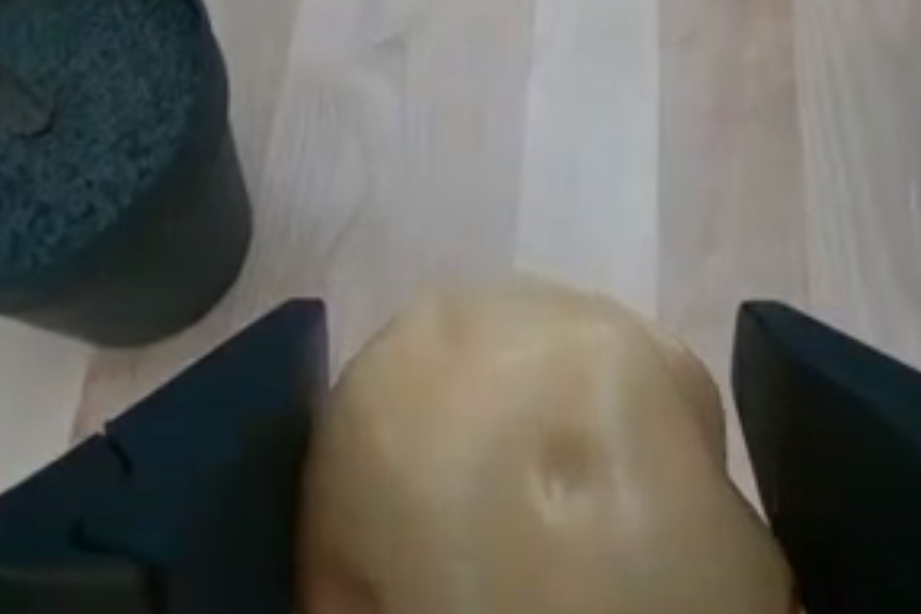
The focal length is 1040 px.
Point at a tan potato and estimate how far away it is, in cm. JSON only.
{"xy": [551, 596], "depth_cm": 7.6}
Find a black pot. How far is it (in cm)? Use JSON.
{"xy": [126, 289], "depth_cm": 29.4}
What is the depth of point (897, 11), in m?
0.36
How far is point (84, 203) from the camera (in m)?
0.28
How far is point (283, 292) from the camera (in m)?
0.35
